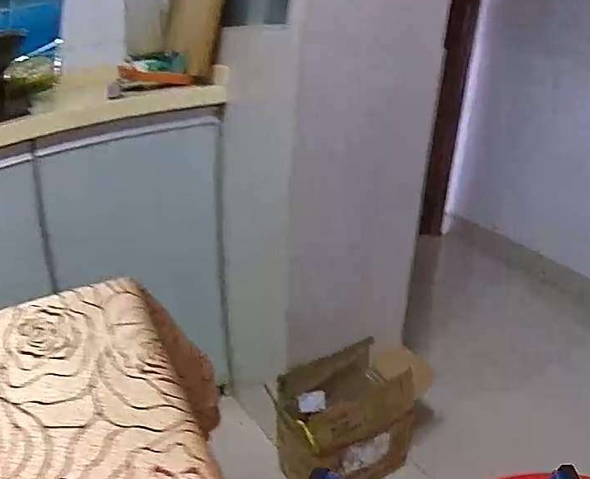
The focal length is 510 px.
<question>Please determine whether the spot at [311, 258] is closer to the camera than the spot at [511, 225]. Write 1 for yes and 0 for no.</question>
<answer>1</answer>
<question>For this image, determine the depth of the spot at [440, 462]. (Unit: mm) A rough figure will do.</question>
<answer>Roughly 1080 mm</answer>
<question>I'd like to know which is nearer the camera: the spot at [112, 156] or the spot at [67, 413].</question>
<answer>The spot at [67, 413]</answer>
<question>Not the pixel distance, the real one: how far is the spot at [67, 413] from the spot at [440, 462], in mm? A rough figure will do.</question>
<answer>Roughly 1011 mm</answer>
<question>dist the spot at [424, 271] to the spot at [112, 156], in mm? A rough figure will do.</question>
<answer>Roughly 1415 mm</answer>
<question>Please report the distance between the lens and the spot at [424, 271]. (Unit: mm) A rough figure will do.</question>
<answer>Roughly 2015 mm</answer>
<question>What's the camera depth reading for the spot at [33, 321], in mm? A rough figure will do.</question>
<answer>Roughly 403 mm</answer>
